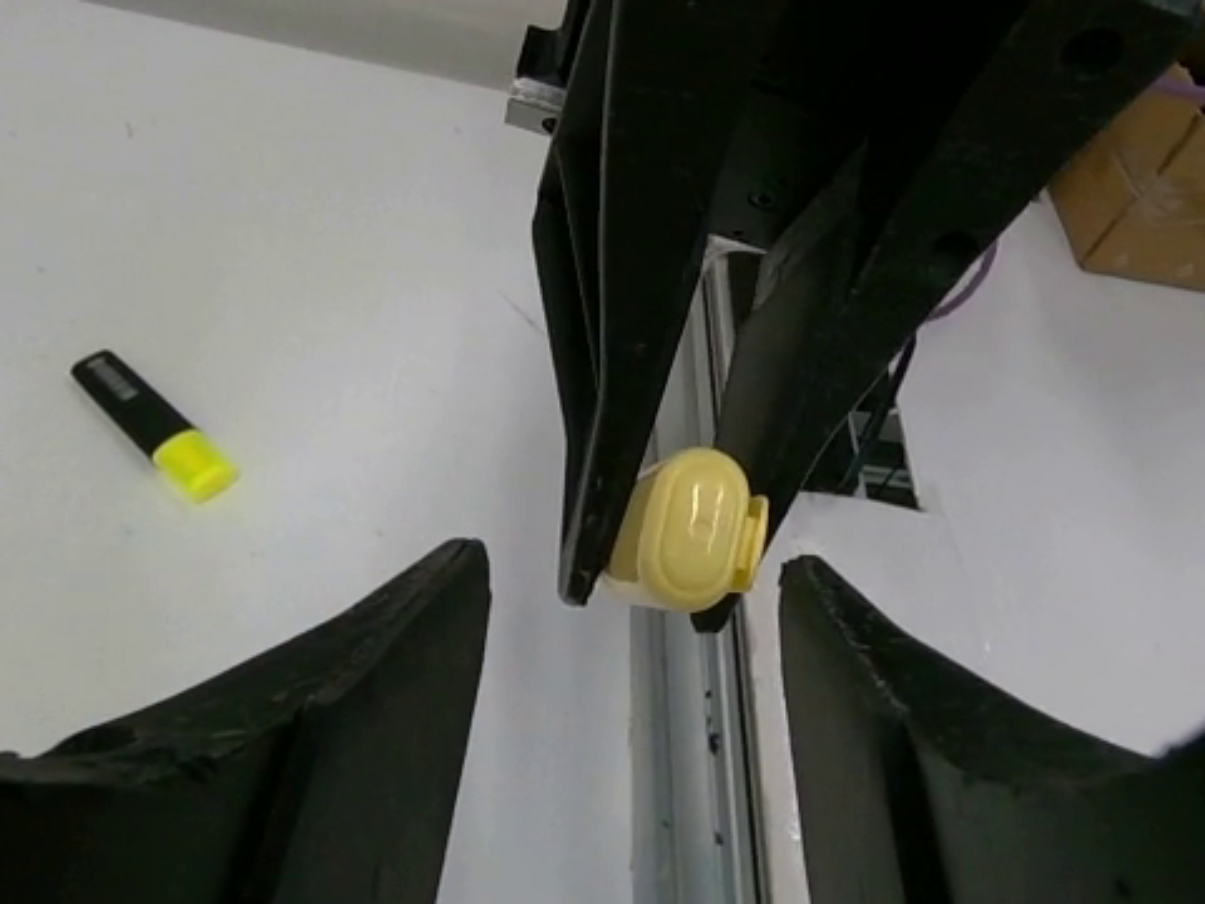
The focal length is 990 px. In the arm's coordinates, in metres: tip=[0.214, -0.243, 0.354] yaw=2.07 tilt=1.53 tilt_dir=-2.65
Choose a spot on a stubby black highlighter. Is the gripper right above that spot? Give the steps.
Stubby black highlighter: at (154, 423)
Going straight down, the gripper lands at: (627, 570)
Offset right in the picture ≈ -0.188 m
Offset up in the picture ≈ 0.240 m
Picture right, in the arm's axes = (cos(yaw), sin(yaw)) = (cos(2.07), sin(2.07)) = (-0.479, 0.878)
Picture up, in the arm's axes = (-sin(yaw), cos(yaw)) = (-0.878, -0.479)
Move = offset right × picture right + offset up × picture up = -0.188 × (-0.479, 0.878) + 0.240 × (-0.878, -0.479) = (-0.121, -0.280) m
Target = tip + move = (0.214, -0.243) + (-0.121, -0.280) = (0.093, -0.523) m
Length of the move = √((-0.121)² + (-0.280)²) = 0.305 m
Lined up (within 0.02 m)? 0.305 ≥ 0.02, so no
